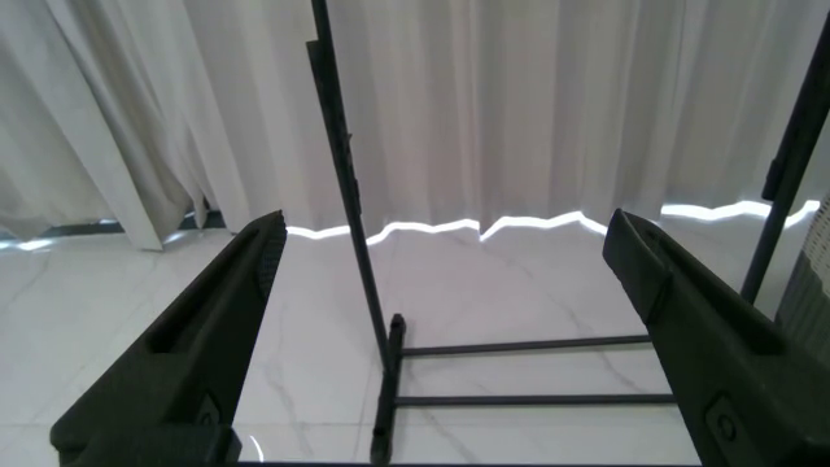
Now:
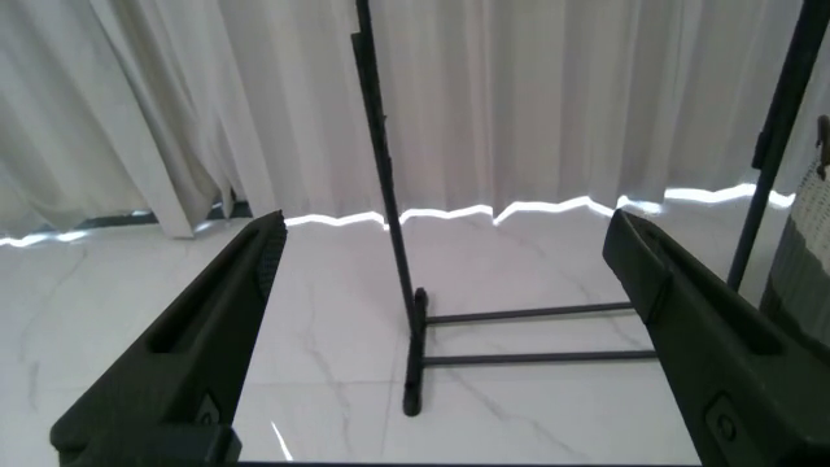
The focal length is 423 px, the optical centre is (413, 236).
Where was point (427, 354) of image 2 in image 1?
[401, 393]
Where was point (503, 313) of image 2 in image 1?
[486, 345]
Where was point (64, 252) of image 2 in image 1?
[26, 261]
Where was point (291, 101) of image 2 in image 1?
[264, 107]
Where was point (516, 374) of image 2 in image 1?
[498, 418]
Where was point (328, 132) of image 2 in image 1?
[305, 140]
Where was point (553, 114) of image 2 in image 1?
[544, 125]
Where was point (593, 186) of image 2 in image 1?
[586, 200]
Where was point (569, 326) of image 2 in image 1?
[558, 361]
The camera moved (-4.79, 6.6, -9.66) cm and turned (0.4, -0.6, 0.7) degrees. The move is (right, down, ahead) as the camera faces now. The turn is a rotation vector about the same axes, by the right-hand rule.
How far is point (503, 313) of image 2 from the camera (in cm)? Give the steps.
Match in image 1: (486, 345)
Lens distortion: small
Corrected for the turn = (486, 345) rotated by (-0.4, 0.6, -0.7) degrees = (492, 347)
Shift in y = 347 - 313 = 34 px
Pixels from centre = 347 - 236 = 111 px
Depth = (focal length · move down - pixels from centre · move ahead) / shift = (423 · 6.6 - 111 · (-9.66)) / 34 = (2791.8 - (-1072.26)) / 34 = 3864.06 / 34 = 113.6 cm
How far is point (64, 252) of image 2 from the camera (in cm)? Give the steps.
Match in image 1: (26, 261)
Lens distortion: too large to triangulate
Depth ≈ 170.4 cm
